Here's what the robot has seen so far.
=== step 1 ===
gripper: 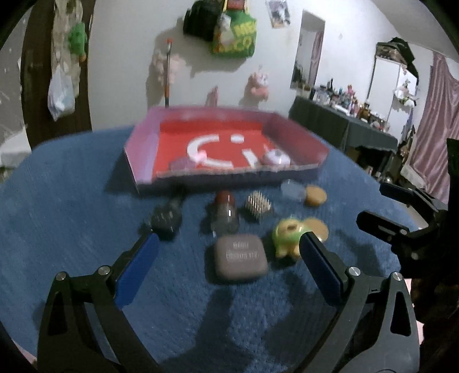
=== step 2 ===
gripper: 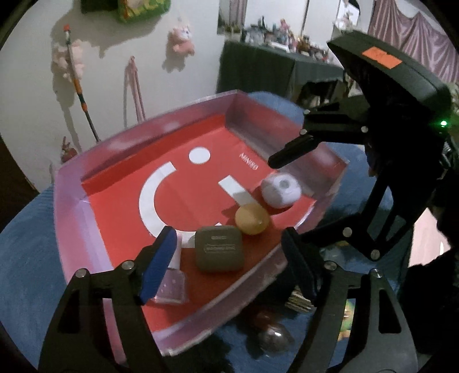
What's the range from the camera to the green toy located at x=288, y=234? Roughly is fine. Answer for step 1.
I'd estimate 6 inches.
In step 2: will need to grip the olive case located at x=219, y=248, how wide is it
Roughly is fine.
2 inches, roughly.
